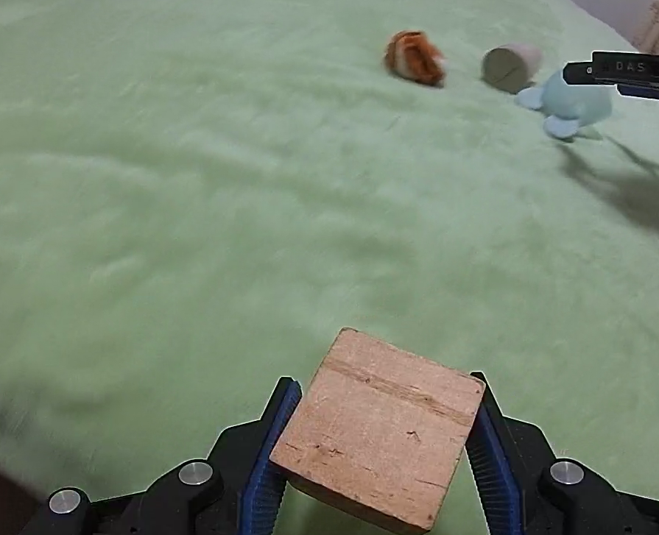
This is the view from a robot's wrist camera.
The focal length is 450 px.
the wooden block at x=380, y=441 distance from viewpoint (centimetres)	9
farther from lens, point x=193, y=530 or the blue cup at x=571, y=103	blue cup at x=571, y=103
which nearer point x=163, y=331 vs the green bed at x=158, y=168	point x=163, y=331
